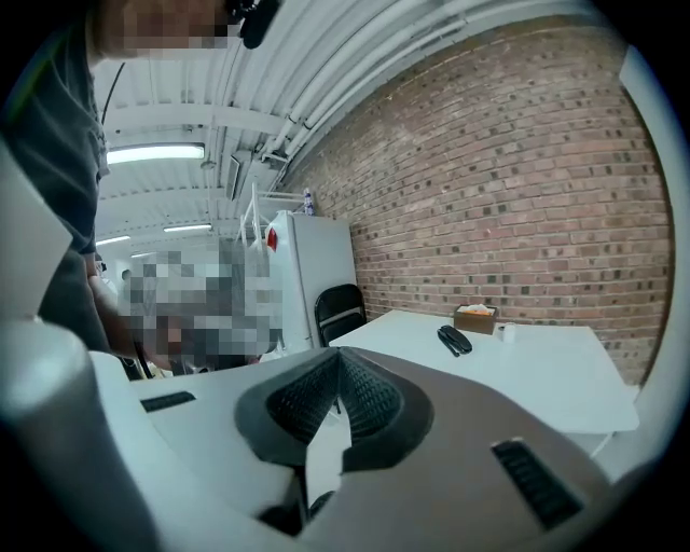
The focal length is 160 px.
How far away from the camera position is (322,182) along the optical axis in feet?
5.405

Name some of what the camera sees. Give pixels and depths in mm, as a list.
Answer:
- telephone (453, 340): 575 mm

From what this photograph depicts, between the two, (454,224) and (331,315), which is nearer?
(454,224)

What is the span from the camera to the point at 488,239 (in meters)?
0.668

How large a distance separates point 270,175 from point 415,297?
8.383 feet

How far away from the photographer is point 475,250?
2.393ft

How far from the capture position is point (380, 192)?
114.0 centimetres

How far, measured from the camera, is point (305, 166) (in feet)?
6.174

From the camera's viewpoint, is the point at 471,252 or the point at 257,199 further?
the point at 257,199

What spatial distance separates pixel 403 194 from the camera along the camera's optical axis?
1.004 metres

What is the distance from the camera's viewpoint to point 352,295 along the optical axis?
122.0 cm

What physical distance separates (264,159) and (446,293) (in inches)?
97.64

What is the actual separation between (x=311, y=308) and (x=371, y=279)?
0.560 metres

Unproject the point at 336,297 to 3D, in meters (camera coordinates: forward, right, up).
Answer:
(1.131, -0.045, -0.192)

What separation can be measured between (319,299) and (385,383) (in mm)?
1006

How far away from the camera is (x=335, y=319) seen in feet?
3.708

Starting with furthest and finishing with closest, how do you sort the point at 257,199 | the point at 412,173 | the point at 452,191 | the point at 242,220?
the point at 242,220, the point at 257,199, the point at 412,173, the point at 452,191

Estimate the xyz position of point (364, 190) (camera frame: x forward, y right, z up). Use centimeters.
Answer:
(124.4, 17.8, 65.3)
